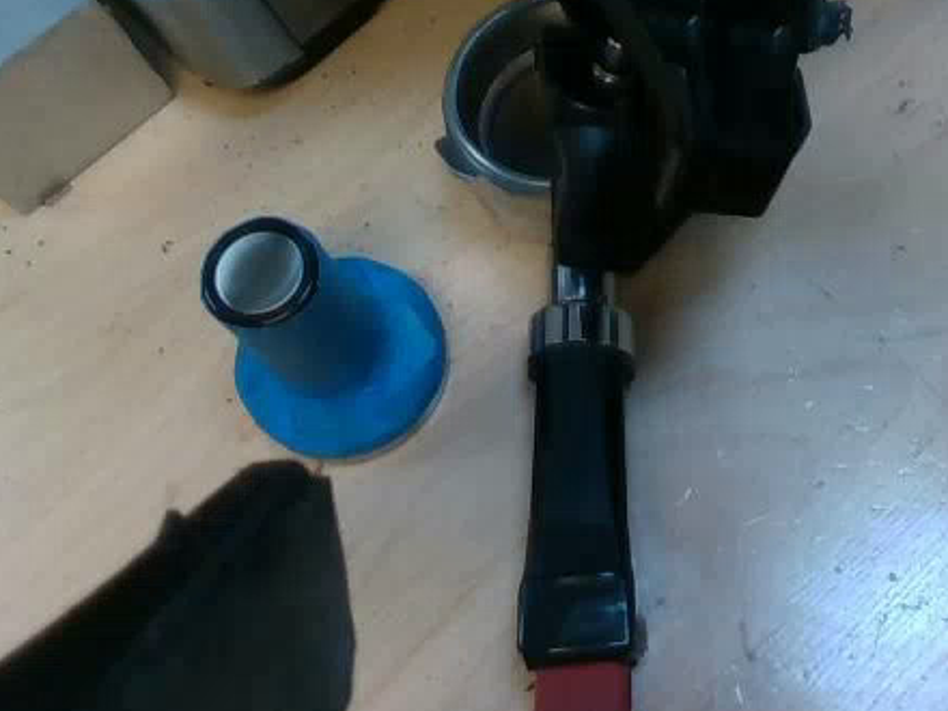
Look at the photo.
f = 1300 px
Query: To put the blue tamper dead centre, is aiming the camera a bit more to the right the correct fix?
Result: no
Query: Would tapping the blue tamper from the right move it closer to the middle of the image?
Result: no
